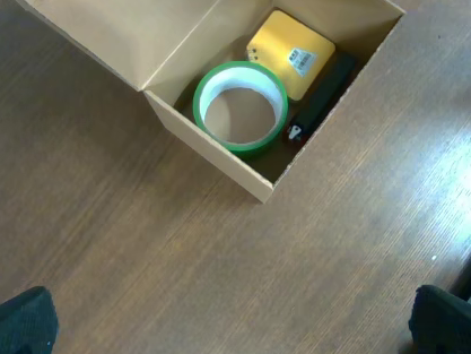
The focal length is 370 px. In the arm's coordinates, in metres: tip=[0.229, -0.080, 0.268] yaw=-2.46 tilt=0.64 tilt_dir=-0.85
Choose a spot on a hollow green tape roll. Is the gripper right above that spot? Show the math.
Hollow green tape roll: pixel (238, 74)
Where the gripper would land: (244, 259)
Offset right in the image ≈ -0.007 m
Offset up in the image ≈ 0.181 m
Image right, in the arm's axes = (cos(yaw), sin(yaw)) = (cos(-2.46), sin(-2.46)) = (-0.777, -0.630)
Image up, in the arm's axes = (-sin(yaw), cos(yaw)) = (0.630, -0.777)
Move = offset right * image right + offset up * image up = -0.007 * (-0.777, -0.630) + 0.181 * (0.630, -0.777) = (0.119, -0.136) m
Goal = tip + move = (0.229, -0.080) + (0.119, -0.136) = (0.348, -0.216) m
Distance to move = sqrt(0.119^2 + (-0.136)^2) = 0.181 m
Lined up (within 0.02 m)? 0.181 >= 0.02, so no
